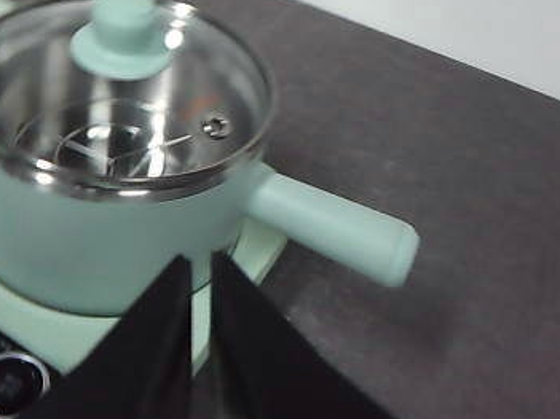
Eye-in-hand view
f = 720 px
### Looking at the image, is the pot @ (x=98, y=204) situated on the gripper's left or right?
Left

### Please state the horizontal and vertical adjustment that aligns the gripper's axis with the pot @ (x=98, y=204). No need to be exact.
Left by 2 in, down by 3 in

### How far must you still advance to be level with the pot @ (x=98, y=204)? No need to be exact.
7 in

